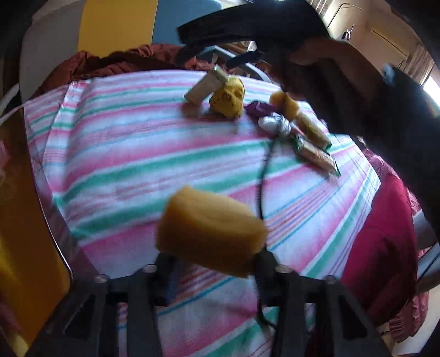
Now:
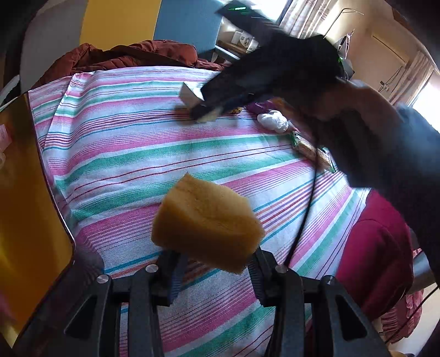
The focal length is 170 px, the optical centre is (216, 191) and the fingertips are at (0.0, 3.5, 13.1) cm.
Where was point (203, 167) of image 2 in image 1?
[203, 180]
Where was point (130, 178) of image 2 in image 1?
[127, 195]
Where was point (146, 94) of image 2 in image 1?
[142, 102]
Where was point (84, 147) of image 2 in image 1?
[80, 162]
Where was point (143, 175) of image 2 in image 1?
[140, 191]
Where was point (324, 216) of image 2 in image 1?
[328, 224]
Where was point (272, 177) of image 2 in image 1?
[275, 186]
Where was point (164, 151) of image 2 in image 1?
[161, 164]
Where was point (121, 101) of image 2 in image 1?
[117, 111]
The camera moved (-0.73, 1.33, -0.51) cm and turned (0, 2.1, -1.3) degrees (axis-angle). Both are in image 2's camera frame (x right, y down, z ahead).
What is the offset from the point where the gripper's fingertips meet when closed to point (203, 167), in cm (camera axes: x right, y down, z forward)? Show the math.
Same point in image 1: (203, 180)
Lens distortion: small
With the camera's turn undone = (203, 180) rotated by (0, -2.1, 1.3) degrees = (197, 180)
Parallax in y = 180 − 167 = 13 px
Pixels from centre = 180 − 191 = -11 px
Depth = (focal length × move down − pixels from centre × move ahead) / parallax = (170 × 1.33 − (-11) × (-0.51)) / 13 = (226.1 − 5.61) / 13 = 220.49 / 13 = 17.0 cm
Right of the camera = (x − centre x) × depth / focal length = (203 − 216) × 17.0 / 170 = -1.3 cm
Down from the camera = (y − centre y) × depth / focal length = (167 − 191) × 17.0 / 170 = -2.4 cm
From the fingertips = (right, down, depth) − fingertips = (-1.3, -2.4, 17.0) − (0.0, 3.5, 13.1) = (-1.3, -5.9, 3.9) cm
Between the fingers? no
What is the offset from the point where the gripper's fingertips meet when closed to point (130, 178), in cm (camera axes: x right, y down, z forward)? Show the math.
Same point in image 1: (127, 195)
Lens distortion: too large to triangulate
Estimated depth ≈ 13.9 cm
Right of the camera ≈ -7.7 cm
Down from the camera ≈ -1.2 cm
From the fingertips = (right, down, depth) − fingertips = (-7.7, -1.2, 13.9) − (0.0, 3.5, 13.1) = (-7.7, -4.7, 0.8) cm
Between the fingers? no
